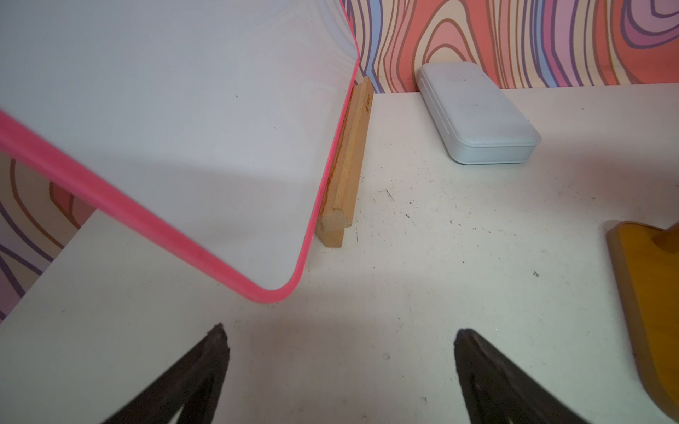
### What depth does the camera see pixel <619, 291> at in cm?
17.2

### Tell me whether pixel <516, 18> is closer to the camera than pixel <129, 112>.
no

### What's the z-distance of pixel <433, 286> from the camera in cm?
18.2

### Pixel <373, 44> and pixel <199, 315>: which one is nearer to the camera?
pixel <199, 315>

### Camera-to-pixel <285, 261> range in cm?
12.6

